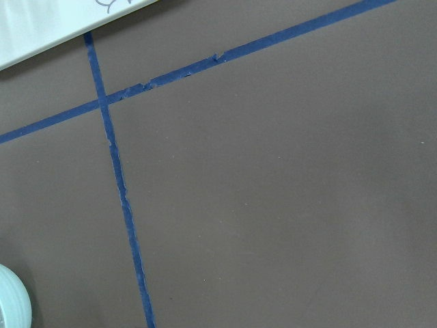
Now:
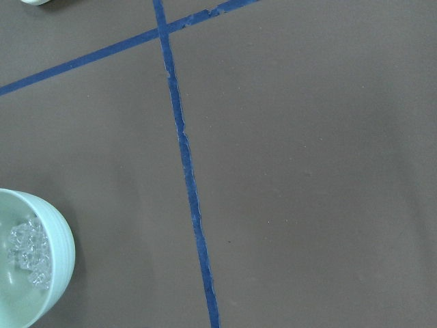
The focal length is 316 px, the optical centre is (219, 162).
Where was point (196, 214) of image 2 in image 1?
[141, 274]
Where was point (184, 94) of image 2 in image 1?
[124, 161]
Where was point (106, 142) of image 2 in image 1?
[56, 205]
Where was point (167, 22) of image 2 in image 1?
[106, 94]
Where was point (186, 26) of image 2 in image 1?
[123, 98]
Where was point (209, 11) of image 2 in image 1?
[144, 85]
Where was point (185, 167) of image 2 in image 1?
[128, 230]
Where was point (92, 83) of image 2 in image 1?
[41, 149]
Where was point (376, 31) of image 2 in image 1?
[288, 107]
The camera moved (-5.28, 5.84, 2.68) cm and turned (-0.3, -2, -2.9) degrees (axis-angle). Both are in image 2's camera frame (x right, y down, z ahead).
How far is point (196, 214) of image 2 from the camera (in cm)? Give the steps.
In image 1: (141, 274)
Lens distortion: small
With the camera's turn undone = (141, 274) rotated by (0.3, 2, 2.9) degrees = (147, 267)
Parallax in y = 267 - 214 = 53 px
Pixels from centre = 267 - 162 = 105 px
Depth = (focal length · move down - pixels from centre · move ahead) / parallax = (316 · 5.84 - 105 · 2.68) / 53 = (1845.44 - 281.4) / 53 = 1564.04 / 53 = 29.5 cm
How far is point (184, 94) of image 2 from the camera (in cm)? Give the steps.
In image 1: (124, 161)
Lens distortion: small
With the camera's turn undone = (124, 161) rotated by (0.3, 2, 2.9) degrees = (136, 155)
Parallax in y = 155 - 94 = 61 px
Pixels from centre = 155 - 162 = -7 px
Depth = (focal length · move down - pixels from centre · move ahead) / parallax = (316 · 5.84 - (-7) · 2.68) / 61 = (1845.44 - (-18.76)) / 61 = 1864.2 / 61 = 30.6 cm
